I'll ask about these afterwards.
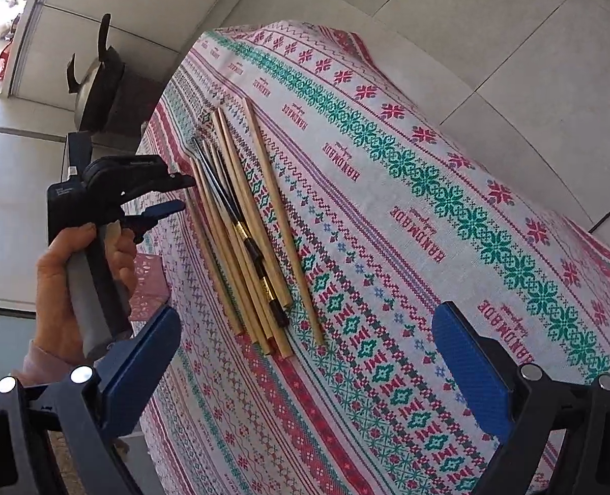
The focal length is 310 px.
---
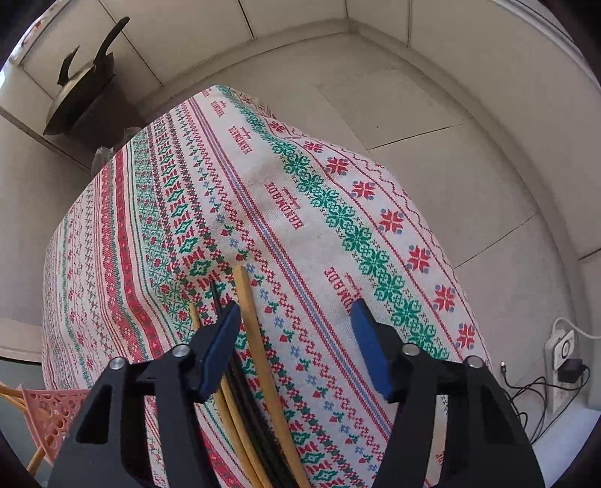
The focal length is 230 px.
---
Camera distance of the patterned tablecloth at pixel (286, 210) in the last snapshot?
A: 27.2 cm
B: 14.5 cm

B: 14.5 cm

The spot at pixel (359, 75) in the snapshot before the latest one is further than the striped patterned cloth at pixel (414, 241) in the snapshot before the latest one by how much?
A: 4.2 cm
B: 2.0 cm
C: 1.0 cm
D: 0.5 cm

A: 4.2 cm

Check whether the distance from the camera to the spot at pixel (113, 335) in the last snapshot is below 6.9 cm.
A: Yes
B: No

B: No

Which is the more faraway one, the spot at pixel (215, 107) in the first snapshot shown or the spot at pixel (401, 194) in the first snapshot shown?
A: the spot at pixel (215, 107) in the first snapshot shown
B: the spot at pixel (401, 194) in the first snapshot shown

A: the spot at pixel (215, 107) in the first snapshot shown

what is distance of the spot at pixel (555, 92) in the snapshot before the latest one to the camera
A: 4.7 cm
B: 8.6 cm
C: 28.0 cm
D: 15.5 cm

C: 28.0 cm

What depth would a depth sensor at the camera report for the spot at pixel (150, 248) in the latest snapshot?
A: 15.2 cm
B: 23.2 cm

A: 15.2 cm

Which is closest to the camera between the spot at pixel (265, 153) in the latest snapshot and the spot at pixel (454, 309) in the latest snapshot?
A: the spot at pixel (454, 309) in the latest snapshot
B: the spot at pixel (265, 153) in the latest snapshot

A: the spot at pixel (454, 309) in the latest snapshot

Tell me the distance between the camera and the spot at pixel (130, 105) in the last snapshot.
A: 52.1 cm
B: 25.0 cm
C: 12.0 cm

A: 52.1 cm

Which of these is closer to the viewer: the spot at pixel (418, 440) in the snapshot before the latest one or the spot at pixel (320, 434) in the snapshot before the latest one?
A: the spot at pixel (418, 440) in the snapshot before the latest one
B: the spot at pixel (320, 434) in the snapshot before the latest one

A: the spot at pixel (418, 440) in the snapshot before the latest one

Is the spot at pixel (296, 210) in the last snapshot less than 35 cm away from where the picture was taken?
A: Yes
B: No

A: Yes

